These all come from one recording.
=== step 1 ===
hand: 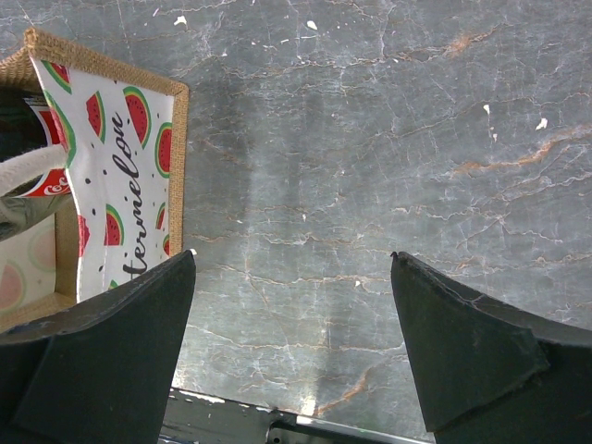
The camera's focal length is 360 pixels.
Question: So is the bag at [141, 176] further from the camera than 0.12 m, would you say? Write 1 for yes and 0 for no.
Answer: 1

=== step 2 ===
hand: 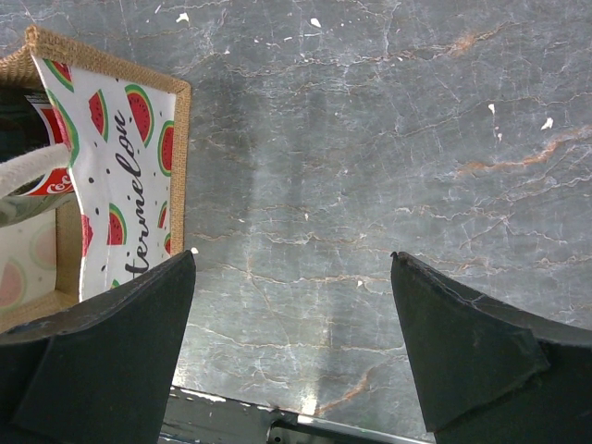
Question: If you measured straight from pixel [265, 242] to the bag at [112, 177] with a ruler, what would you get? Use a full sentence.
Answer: The straight-line distance between pixel [265, 242] and the bag at [112, 177] is 0.151 m.

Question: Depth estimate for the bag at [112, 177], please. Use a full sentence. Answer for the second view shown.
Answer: The bag at [112, 177] sits 0.216 m from the camera.

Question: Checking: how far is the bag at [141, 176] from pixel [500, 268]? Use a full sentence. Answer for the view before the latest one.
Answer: The actual distance between the bag at [141, 176] and pixel [500, 268] is close to 0.313 m.

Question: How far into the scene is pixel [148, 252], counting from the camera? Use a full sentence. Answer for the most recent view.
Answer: The distance between the camera and pixel [148, 252] comes out to 0.270 m.

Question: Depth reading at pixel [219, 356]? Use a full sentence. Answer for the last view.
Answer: Pixel [219, 356] is at a depth of 0.362 m.

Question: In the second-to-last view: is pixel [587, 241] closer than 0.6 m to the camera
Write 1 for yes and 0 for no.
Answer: 1

